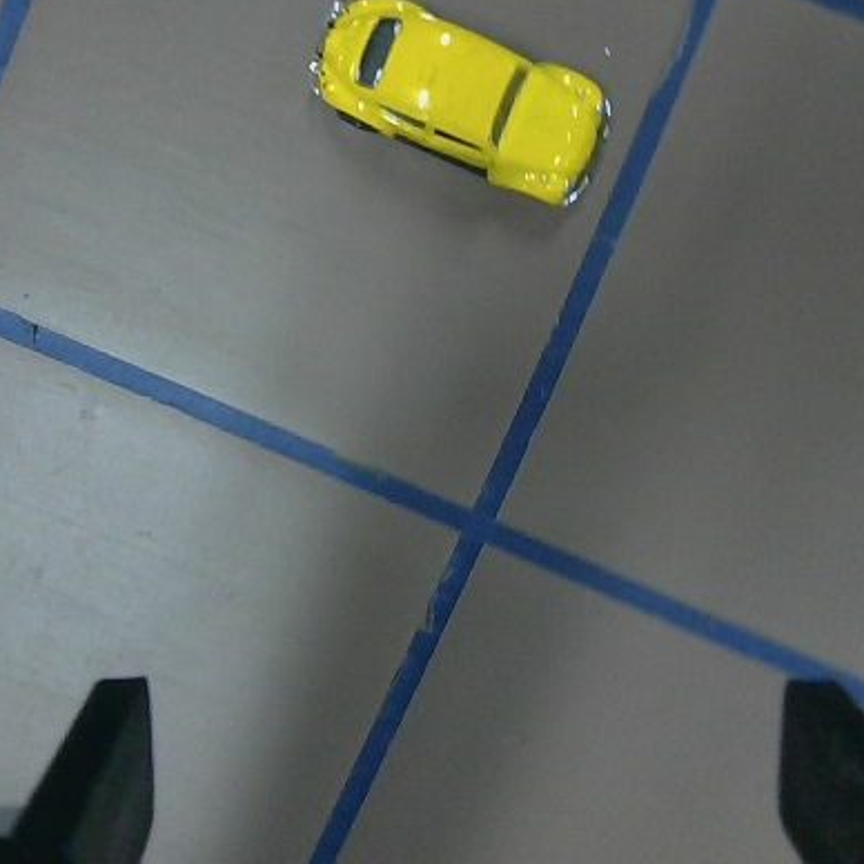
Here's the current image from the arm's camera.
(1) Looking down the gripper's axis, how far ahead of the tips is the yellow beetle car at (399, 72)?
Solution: Around 229 millimeters forward.
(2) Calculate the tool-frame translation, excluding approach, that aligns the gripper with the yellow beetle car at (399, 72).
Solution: The gripper should go 5 millimeters left and 129 millimeters up.
